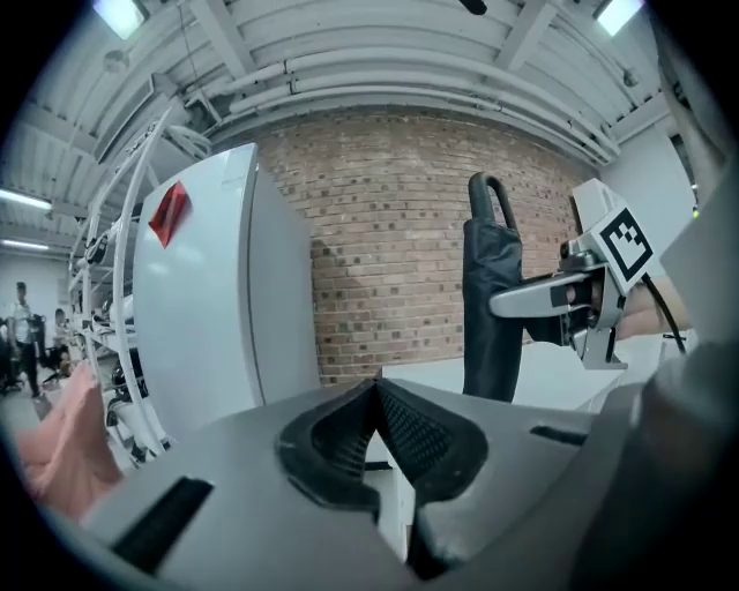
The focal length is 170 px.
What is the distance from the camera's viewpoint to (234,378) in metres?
0.303

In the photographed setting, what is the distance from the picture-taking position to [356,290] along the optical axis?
912mm

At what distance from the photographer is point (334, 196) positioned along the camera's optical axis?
91.2 centimetres

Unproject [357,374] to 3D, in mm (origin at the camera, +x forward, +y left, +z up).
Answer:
(909, 73, -449)

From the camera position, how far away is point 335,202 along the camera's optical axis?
0.913m

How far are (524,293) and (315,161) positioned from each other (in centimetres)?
123.9

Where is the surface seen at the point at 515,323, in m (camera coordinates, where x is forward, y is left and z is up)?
(0.153, -0.154, -0.032)

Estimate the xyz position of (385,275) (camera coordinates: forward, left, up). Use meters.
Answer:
(0.912, -0.076, 0.095)

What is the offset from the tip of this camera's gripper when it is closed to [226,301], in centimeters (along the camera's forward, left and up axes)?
(19.3, 30.6, 3.6)

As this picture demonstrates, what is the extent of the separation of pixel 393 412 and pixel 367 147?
1.289 m

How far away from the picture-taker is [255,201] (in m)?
0.366

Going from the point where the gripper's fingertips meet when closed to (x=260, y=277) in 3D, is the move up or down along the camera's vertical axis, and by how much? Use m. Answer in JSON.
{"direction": "up", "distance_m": 0.094}

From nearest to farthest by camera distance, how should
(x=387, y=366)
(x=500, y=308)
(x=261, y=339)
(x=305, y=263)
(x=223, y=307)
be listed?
(x=500, y=308)
(x=223, y=307)
(x=261, y=339)
(x=305, y=263)
(x=387, y=366)

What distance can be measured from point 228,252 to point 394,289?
745 mm

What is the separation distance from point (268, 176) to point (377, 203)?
0.622 m

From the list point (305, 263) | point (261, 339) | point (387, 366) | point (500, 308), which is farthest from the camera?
point (387, 366)

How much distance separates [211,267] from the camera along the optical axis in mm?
300

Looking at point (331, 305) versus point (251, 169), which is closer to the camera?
point (251, 169)

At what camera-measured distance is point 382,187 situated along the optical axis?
912 millimetres

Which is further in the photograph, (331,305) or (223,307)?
(331,305)

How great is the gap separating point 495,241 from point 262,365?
0.521 metres

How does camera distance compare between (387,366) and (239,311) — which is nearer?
(239,311)

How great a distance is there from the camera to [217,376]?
0.301 m

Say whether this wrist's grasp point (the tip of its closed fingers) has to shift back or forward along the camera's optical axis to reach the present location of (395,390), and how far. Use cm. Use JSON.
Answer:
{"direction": "back", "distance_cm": 2.0}

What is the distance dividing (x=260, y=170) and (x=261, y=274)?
283 mm

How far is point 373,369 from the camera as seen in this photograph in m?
0.909

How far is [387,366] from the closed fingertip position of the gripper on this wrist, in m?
0.867
